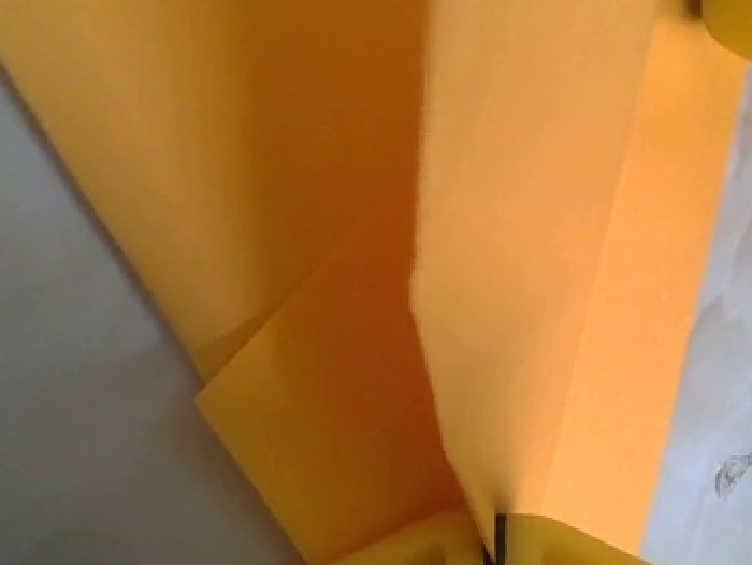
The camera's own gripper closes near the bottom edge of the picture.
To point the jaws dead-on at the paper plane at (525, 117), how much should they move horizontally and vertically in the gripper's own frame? 0.003 meters right, 0.045 meters up
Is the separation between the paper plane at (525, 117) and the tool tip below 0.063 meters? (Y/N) Y
